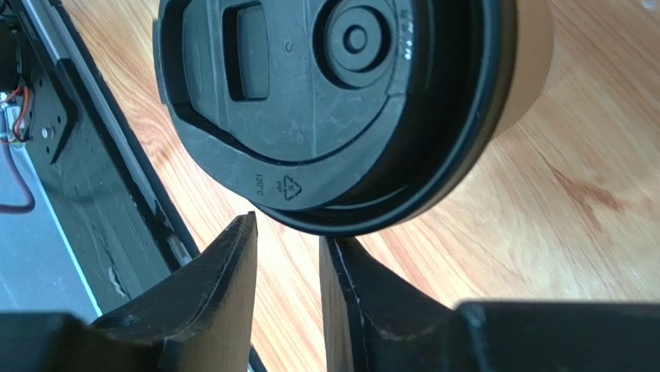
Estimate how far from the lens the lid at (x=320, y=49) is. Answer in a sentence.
The distance between the lens and the lid at (x=320, y=49) is 10.0 centimetres.
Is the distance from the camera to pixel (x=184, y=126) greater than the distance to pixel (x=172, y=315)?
Yep
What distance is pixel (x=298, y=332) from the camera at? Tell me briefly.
The camera sees pixel (x=298, y=332) at a depth of 26.8 centimetres.
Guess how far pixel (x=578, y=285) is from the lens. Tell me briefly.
The scene depth at pixel (x=578, y=285) is 17.7 centimetres.
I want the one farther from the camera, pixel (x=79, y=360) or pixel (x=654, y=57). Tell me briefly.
For pixel (x=79, y=360) versus pixel (x=654, y=57), the deeper object is pixel (x=654, y=57).
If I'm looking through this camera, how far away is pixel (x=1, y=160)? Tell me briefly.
Pixel (x=1, y=160) has a depth from the camera of 49.4 centimetres.
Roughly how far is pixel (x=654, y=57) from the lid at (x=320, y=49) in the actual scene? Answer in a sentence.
As the crow flies, pixel (x=654, y=57) to the lid at (x=320, y=49) is 11.1 centimetres.
